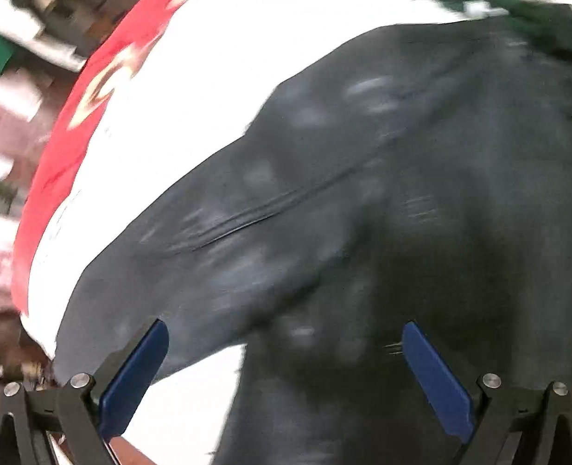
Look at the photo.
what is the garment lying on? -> it's lying on a white surface with a red band along one side.
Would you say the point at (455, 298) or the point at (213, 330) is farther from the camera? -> point at (213, 330)
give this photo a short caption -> gripper above a dark long-sleeved garment
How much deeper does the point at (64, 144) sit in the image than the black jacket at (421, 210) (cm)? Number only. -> 18
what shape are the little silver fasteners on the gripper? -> round
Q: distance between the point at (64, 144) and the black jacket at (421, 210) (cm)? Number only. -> 45
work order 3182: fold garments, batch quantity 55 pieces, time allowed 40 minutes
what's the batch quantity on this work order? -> 55 pieces
